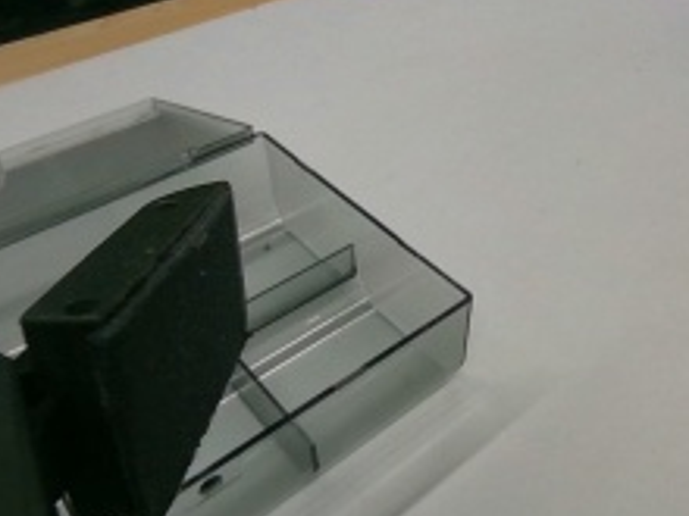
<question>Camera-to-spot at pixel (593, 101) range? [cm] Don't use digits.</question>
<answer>Thirty-seven centimetres</answer>
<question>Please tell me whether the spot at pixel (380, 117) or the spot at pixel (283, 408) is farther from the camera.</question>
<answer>The spot at pixel (380, 117)</answer>
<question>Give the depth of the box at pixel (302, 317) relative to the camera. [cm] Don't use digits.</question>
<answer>Twenty-six centimetres</answer>
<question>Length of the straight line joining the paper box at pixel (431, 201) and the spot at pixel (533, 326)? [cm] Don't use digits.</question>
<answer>No paper box visible</answer>
